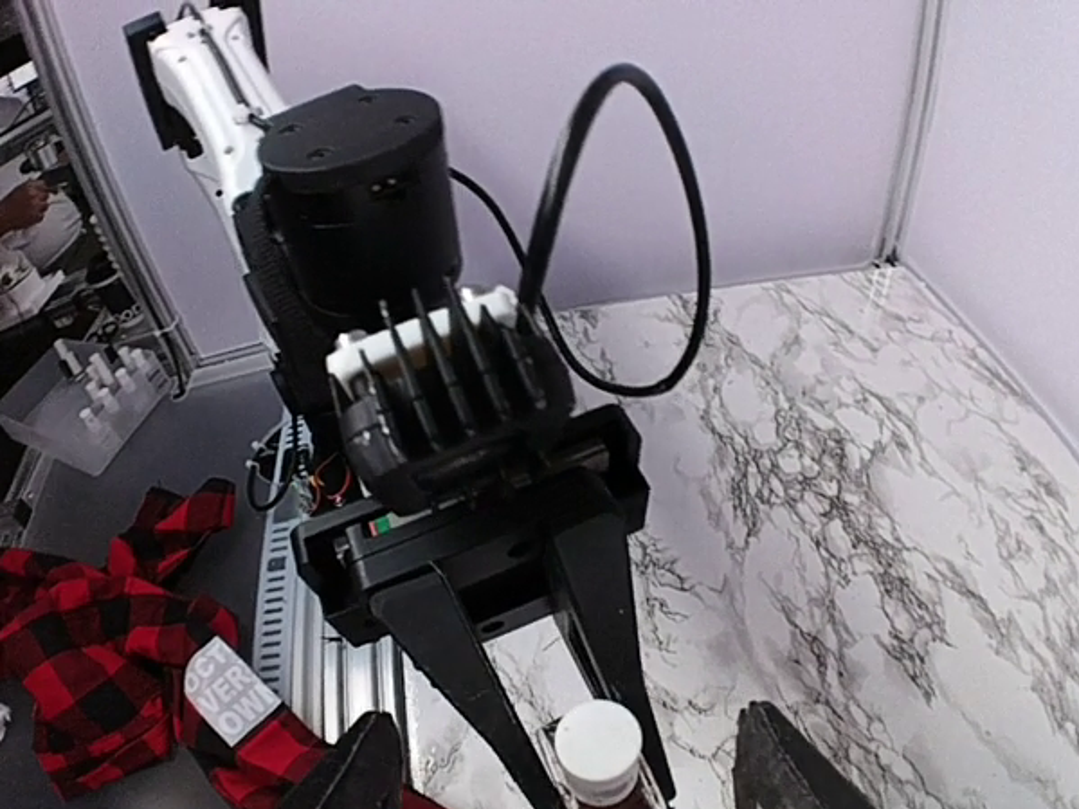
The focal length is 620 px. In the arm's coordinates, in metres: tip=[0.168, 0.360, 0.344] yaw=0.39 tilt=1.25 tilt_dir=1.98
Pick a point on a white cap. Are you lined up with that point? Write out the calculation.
White cap: pixel (598, 734)
Going straight down, the gripper lands at: (575, 774)
Gap right in the image ≈ 0.005 m
Gap up in the image ≈ 0.008 m
Image right, in the arm's axes = (cos(yaw), sin(yaw)) = (cos(0.39), sin(0.39)) = (0.925, 0.380)
Image up, in the arm's axes = (-sin(yaw), cos(yaw)) = (-0.380, 0.925)
Move = gap right · image right + gap up · image up = 0.005 · (0.925, 0.380) + 0.008 · (-0.380, 0.925) = (0.002, 0.009) m
Goal = tip + move = (0.168, 0.360) + (0.002, 0.009) = (0.170, 0.369) m
Length of the move = √(0.002² + 0.009²) = 0.009 m
Lined up (within 0.02 m)? 0.009 < 0.02, so yes
